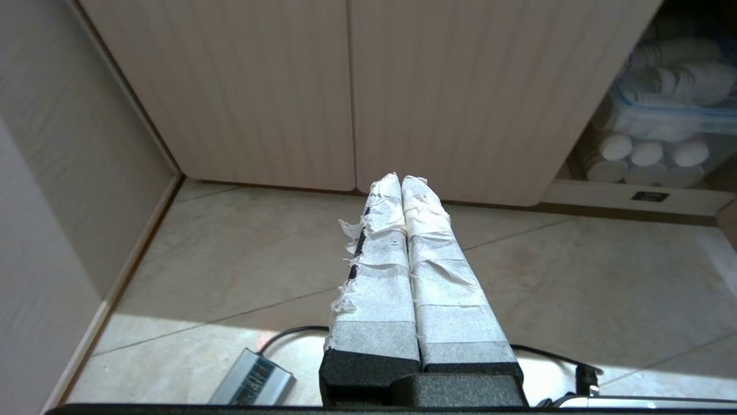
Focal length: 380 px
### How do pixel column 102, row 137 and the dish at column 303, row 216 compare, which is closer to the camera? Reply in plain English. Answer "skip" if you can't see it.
skip

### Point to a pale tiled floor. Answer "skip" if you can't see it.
column 230, row 260

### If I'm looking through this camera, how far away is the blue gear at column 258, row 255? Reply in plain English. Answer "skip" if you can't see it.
skip

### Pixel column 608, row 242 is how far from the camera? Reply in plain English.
877 mm.

